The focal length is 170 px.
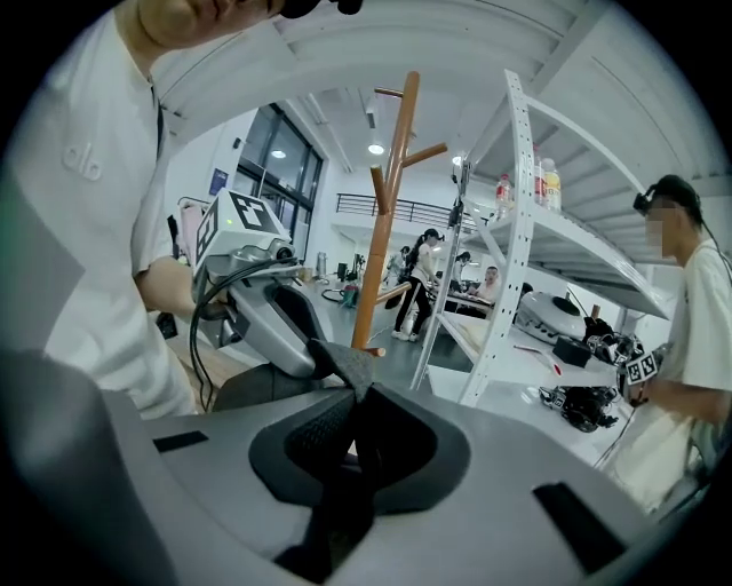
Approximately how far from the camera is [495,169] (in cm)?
65.5

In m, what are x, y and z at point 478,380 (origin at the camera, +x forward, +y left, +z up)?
(0.393, -0.302, -0.228)

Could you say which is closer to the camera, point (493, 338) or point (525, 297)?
point (493, 338)

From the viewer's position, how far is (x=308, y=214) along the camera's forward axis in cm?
480.7

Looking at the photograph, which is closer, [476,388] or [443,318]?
[476,388]

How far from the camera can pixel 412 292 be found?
2615mm

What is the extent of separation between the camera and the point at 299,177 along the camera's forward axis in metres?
3.922

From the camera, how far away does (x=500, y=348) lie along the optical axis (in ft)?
1.208

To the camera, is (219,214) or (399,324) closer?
(219,214)

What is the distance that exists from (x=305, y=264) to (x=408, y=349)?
13.556ft

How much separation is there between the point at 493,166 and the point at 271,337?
1121 mm

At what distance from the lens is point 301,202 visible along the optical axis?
426.0 cm

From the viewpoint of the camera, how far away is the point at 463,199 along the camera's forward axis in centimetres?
75.4

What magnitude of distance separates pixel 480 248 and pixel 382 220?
0.810 metres

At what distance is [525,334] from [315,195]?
5.734m

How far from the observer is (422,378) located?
105.3 cm

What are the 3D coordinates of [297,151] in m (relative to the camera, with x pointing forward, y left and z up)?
(3.498, 1.775, 3.720)
